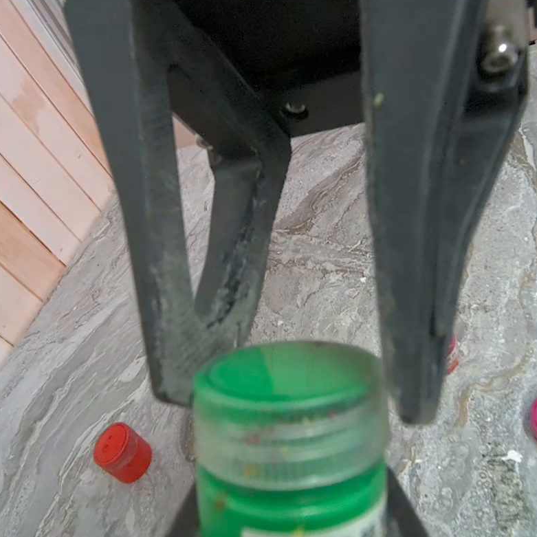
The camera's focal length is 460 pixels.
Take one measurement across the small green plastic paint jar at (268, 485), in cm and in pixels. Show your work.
Physical size ~ 2.8 cm
Opposite edges: (196, 485), (385, 485)
Apparent size = 385 - 196 = 189 px
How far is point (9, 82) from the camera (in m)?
0.652
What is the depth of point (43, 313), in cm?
60.1
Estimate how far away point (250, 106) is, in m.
0.121
